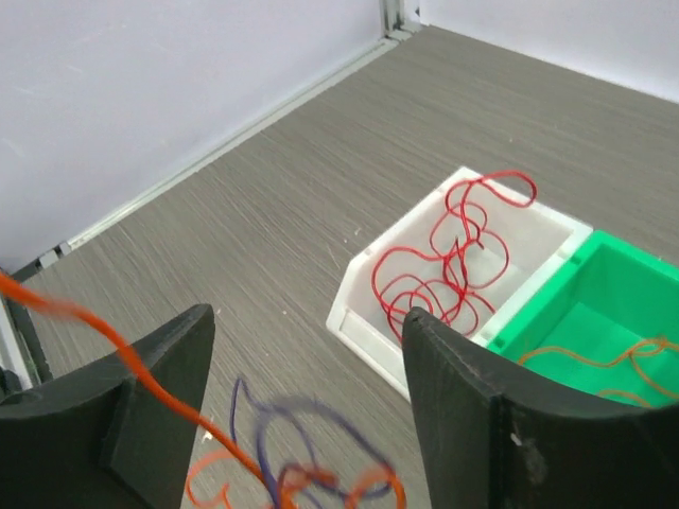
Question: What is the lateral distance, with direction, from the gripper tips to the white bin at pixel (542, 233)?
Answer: The lateral move that lines the hand up with the white bin at pixel (542, 233) is 18.4 centimeters right.

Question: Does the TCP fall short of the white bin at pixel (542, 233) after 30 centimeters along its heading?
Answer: No

